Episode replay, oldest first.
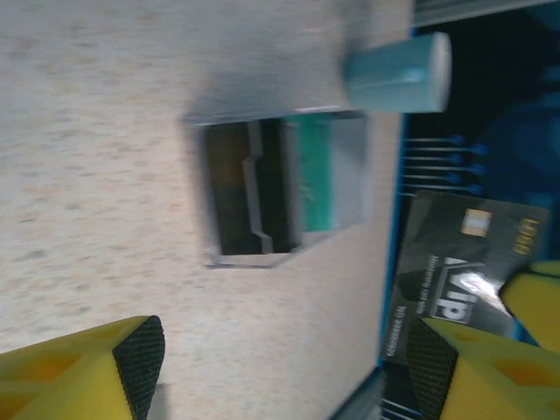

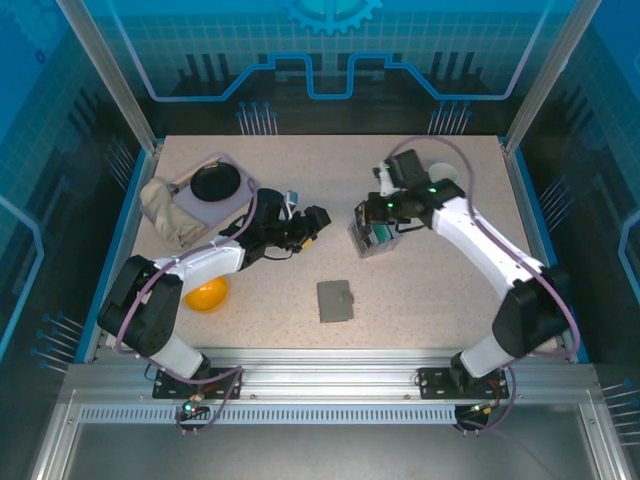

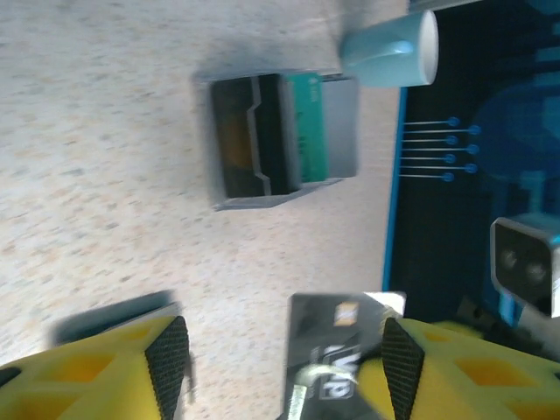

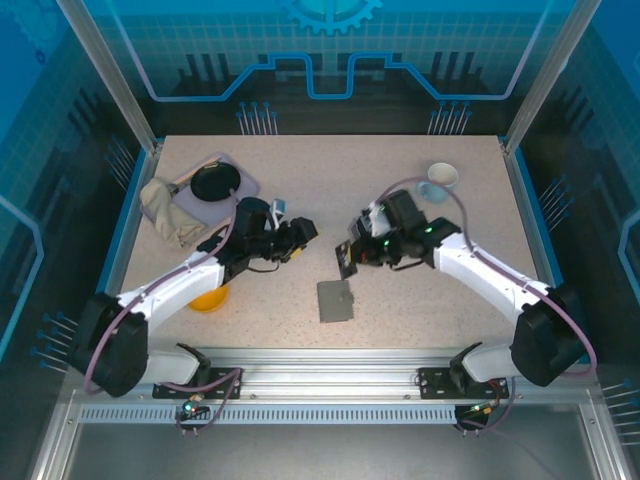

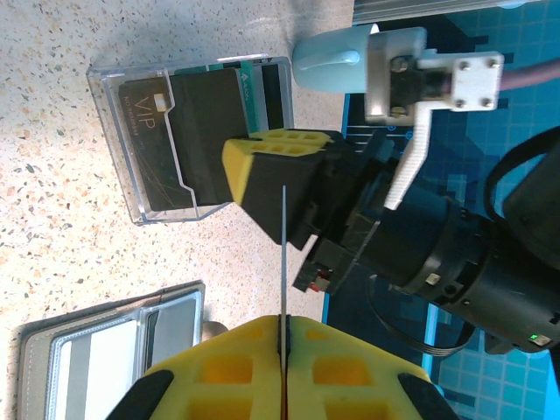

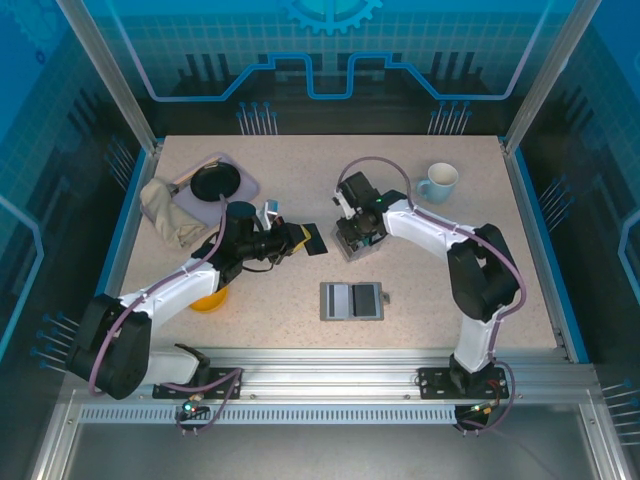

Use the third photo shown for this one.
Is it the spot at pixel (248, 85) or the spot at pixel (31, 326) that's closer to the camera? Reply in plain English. That's the spot at pixel (31, 326).
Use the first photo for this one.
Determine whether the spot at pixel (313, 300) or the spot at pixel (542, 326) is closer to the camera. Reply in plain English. The spot at pixel (542, 326) is nearer the lens.
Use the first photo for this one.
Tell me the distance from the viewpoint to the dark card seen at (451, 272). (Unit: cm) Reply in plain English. Roughly 15.0 cm.
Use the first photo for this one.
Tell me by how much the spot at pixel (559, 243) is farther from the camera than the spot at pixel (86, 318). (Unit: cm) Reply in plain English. The spot at pixel (559, 243) is farther by 38.4 cm.
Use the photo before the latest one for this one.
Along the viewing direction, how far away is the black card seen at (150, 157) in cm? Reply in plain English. Approximately 22.4 cm.
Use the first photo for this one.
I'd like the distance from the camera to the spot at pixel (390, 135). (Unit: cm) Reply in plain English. About 58.4 cm from the camera.
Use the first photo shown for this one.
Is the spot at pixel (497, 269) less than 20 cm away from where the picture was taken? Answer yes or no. Yes
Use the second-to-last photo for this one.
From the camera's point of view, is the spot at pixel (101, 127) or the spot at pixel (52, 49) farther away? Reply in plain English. It's the spot at pixel (101, 127).
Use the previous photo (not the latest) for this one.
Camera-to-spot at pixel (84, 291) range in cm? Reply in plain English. I'd say 21.5 cm.
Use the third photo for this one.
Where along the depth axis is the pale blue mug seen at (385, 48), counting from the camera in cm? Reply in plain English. About 38.9 cm from the camera.
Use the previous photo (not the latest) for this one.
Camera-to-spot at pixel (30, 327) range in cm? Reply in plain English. The camera is 18.7 cm from the spot at pixel (30, 327).
